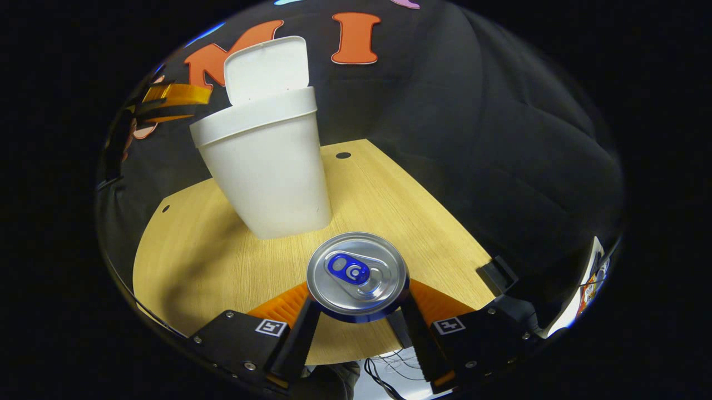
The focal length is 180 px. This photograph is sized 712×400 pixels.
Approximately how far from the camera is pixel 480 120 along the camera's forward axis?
18.52 inches

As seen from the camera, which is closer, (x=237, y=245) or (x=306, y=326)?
(x=306, y=326)

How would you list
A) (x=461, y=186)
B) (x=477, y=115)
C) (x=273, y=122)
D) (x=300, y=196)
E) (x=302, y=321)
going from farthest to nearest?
(x=461, y=186), (x=477, y=115), (x=300, y=196), (x=273, y=122), (x=302, y=321)

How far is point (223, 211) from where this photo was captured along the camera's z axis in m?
0.351

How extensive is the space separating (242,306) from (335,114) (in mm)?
662

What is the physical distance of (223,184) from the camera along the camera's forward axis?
0.198 metres

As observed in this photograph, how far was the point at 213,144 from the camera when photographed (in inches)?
5.94

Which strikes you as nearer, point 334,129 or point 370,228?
point 370,228

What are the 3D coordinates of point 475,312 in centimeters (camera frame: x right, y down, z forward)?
(6.5, 6.6, 6.3)

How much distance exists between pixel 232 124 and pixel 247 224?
0.616 ft

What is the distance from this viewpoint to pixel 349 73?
1.419 ft

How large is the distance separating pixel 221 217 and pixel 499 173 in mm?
942

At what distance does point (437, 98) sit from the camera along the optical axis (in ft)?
1.566

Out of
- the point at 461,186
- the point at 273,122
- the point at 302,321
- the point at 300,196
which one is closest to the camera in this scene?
the point at 302,321

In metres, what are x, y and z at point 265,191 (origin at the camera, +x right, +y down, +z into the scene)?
(-0.126, -0.021, 0.224)

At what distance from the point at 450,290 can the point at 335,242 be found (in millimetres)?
192

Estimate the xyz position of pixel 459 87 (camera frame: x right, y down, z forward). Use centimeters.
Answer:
(36.7, -47.8, 42.4)

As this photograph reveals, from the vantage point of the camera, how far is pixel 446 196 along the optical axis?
76.5cm

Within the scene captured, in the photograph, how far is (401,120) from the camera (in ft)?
2.019

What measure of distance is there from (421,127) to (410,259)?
1.915 feet

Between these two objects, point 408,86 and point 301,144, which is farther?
point 408,86

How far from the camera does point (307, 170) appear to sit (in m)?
0.229

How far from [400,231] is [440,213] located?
9.6 cm
